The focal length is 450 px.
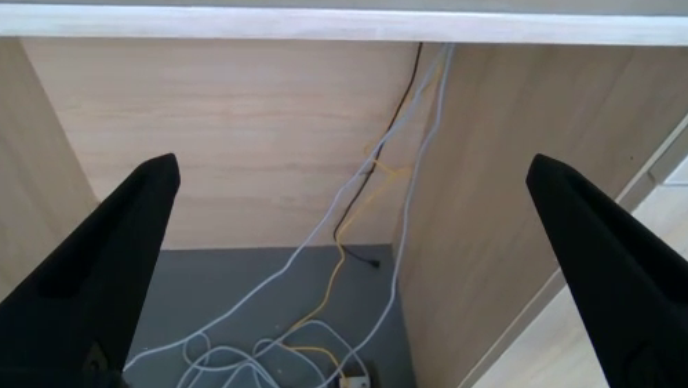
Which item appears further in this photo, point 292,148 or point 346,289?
point 346,289

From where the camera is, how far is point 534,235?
1.864ft

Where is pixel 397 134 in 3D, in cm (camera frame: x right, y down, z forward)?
(11.0, -11.9, 93.9)

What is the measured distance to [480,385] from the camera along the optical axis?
75.2 cm

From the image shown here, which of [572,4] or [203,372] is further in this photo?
[203,372]

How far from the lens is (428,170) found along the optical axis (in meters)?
0.921

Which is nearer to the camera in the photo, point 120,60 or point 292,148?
point 120,60

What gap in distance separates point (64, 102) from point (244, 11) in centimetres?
76.0

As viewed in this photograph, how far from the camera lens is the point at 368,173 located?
1023 mm

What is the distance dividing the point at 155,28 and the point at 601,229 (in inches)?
7.89

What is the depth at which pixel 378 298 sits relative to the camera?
114.0cm

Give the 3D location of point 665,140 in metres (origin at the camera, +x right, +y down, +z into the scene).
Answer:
(0.258, -0.043, 0.379)

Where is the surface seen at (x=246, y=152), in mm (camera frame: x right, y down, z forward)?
(-203, -85, 952)

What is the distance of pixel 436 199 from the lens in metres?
0.883

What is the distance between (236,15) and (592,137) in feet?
1.276

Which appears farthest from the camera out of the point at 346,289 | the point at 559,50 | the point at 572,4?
the point at 346,289

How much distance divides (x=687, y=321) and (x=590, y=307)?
0.085 feet

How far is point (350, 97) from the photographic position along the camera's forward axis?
87.4 cm

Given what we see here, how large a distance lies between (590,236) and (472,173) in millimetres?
642

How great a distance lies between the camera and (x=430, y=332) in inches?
36.65

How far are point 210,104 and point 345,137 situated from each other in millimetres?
276

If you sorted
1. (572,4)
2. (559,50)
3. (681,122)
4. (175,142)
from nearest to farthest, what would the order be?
(572,4) → (681,122) → (559,50) → (175,142)

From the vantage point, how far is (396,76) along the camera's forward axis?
84.7 cm
